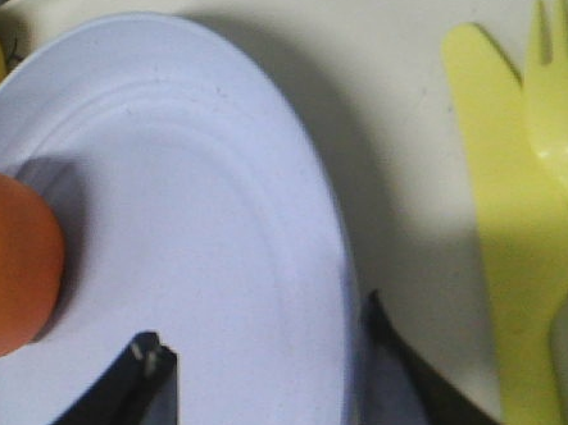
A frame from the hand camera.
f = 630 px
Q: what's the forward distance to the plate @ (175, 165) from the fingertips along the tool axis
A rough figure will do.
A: 0.13 m
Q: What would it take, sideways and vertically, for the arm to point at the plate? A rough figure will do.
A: 0.03 m left; 0.00 m up
